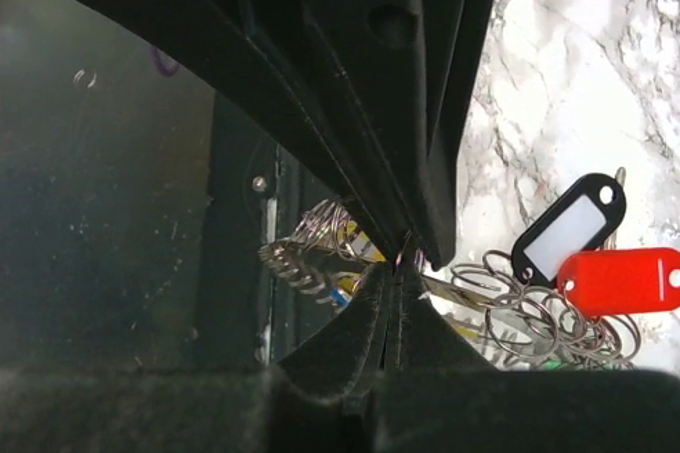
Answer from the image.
Operator: whats the distance gripper tips -> the red tag located at column 640, row 279
Robot: About 8.9 centimetres
